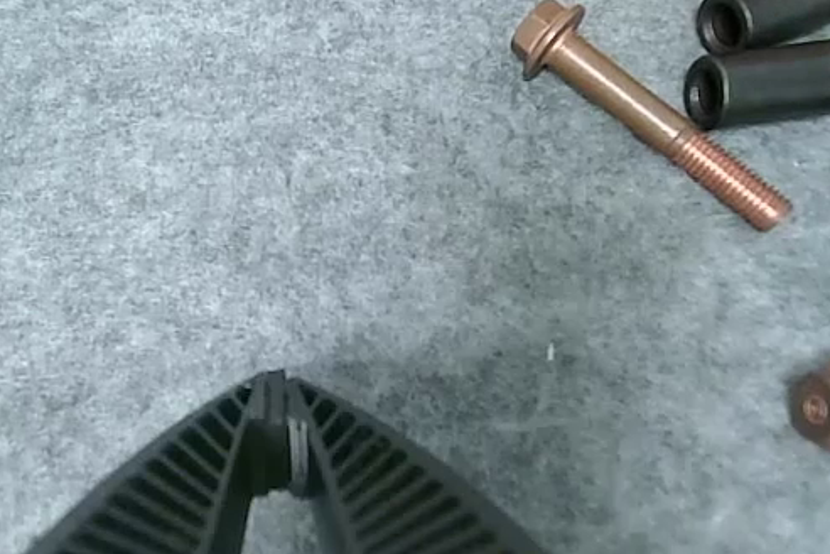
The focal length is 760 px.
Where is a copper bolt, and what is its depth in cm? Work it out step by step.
Pixel: (547, 43)
Edges: (526, 17), (729, 207)
Apparent size = sqrt((729 - 526)^2 + (207 - 17)^2) = 278 px
Actual size: about 6.6 cm
Distance from the camera = focal length * actual size / apparent size = 760 * 6.6 / 278 = 18.0 cm
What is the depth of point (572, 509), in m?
0.152
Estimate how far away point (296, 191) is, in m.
0.181
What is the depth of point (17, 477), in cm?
15.5
